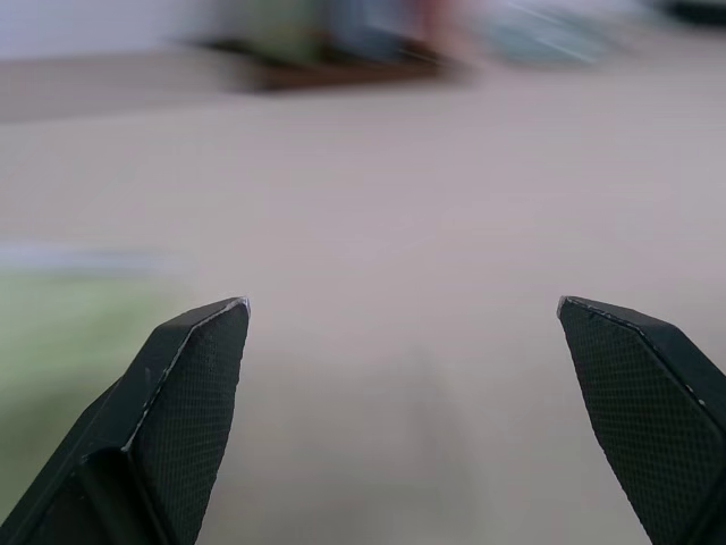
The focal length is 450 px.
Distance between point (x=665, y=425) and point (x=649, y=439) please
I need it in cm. 0.5 centimetres
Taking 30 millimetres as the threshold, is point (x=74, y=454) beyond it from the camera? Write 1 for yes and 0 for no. 1
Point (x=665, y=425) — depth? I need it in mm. 67 millimetres
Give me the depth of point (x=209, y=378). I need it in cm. 7.8 centimetres
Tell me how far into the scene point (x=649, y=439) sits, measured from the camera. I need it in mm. 71 millimetres
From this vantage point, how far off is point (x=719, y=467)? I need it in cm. 5.7 centimetres
